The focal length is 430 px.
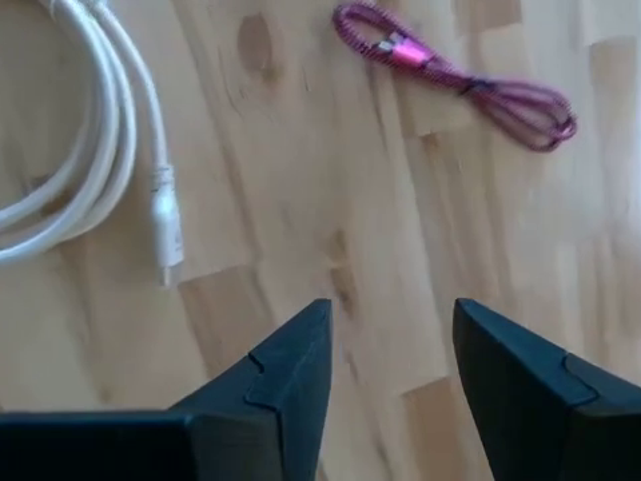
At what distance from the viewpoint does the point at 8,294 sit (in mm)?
206

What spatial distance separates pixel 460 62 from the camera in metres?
0.235

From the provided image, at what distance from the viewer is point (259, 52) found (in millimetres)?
214

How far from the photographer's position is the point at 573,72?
0.251m

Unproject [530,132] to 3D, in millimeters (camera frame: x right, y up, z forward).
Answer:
(126, 64, 248)

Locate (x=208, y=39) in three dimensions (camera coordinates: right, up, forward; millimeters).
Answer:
(-52, 95, 208)

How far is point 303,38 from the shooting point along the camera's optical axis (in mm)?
217

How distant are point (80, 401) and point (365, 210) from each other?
0.561 ft

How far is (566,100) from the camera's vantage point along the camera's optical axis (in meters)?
0.253

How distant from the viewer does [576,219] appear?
10.44 inches

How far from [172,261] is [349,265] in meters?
0.090

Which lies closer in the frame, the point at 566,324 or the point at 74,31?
the point at 74,31

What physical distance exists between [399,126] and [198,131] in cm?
10.4

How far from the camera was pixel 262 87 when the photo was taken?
0.709 feet

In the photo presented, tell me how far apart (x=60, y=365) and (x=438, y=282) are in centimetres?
20.0

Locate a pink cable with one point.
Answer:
[458, 78]

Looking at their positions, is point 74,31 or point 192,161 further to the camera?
point 192,161

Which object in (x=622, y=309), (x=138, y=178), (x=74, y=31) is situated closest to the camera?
(x=74, y=31)
